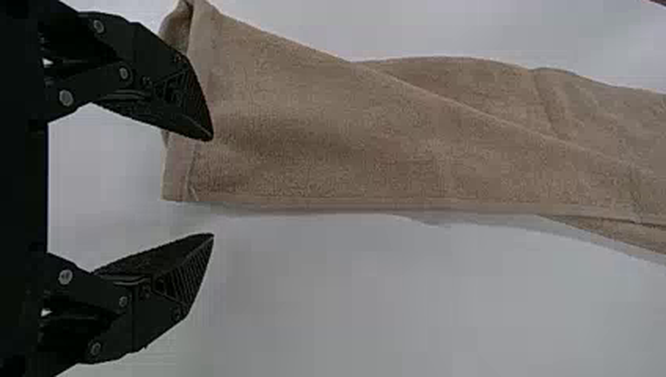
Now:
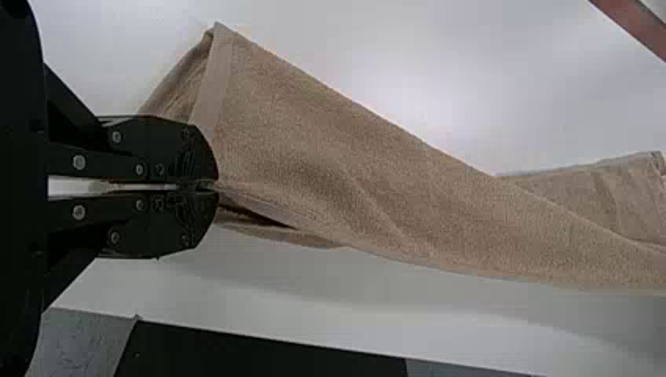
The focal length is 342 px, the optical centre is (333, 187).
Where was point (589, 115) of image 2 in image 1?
out of view
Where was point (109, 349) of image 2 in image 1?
out of view
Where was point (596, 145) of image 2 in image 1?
out of view
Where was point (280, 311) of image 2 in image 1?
out of view
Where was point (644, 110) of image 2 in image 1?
out of view
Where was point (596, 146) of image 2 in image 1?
out of view
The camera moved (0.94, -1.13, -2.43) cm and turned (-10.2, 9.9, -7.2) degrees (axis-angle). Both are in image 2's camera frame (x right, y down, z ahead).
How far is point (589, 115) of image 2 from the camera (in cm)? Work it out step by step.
In image 1: out of view, so can't triangulate
Estimated depth ~ 51.1 cm
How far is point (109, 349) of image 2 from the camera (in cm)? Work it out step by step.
In image 1: out of view, so can't triangulate
Estimated depth ~ 83.4 cm
